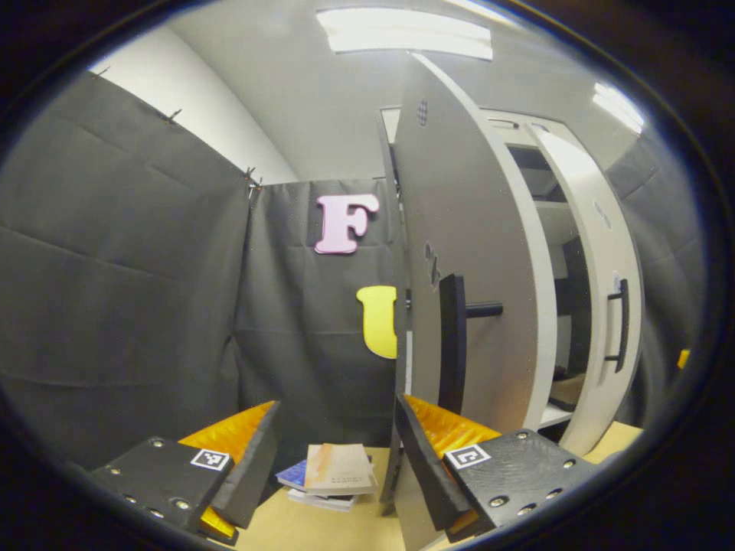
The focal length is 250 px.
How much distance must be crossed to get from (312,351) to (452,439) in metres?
0.320

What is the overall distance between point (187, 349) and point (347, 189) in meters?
0.411

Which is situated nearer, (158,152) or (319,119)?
(158,152)

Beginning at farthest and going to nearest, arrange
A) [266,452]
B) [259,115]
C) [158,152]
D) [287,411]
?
[259,115]
[287,411]
[158,152]
[266,452]

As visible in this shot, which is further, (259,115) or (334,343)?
(259,115)

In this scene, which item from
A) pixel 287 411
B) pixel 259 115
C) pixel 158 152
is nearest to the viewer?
pixel 158 152

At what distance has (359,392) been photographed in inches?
14.07

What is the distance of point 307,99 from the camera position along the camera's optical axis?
0.568m

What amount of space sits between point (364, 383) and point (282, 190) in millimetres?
422

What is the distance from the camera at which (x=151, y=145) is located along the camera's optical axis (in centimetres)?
19.5

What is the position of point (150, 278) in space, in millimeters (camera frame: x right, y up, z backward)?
(-279, -2, -226)

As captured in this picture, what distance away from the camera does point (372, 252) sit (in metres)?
0.400

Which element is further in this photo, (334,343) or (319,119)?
(319,119)

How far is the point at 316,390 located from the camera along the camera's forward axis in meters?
0.354

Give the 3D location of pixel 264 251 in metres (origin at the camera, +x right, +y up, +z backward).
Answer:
(-0.176, 0.048, -0.392)

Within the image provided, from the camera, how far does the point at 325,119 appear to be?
0.675 meters

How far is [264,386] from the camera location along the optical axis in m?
0.349

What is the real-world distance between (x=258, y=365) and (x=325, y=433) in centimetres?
18.5

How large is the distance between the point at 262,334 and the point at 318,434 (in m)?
0.229

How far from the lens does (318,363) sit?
363mm

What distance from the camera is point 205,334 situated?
303mm

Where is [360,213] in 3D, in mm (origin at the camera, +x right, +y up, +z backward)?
(-9, 123, -412)

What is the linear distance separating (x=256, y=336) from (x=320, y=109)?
0.787 meters
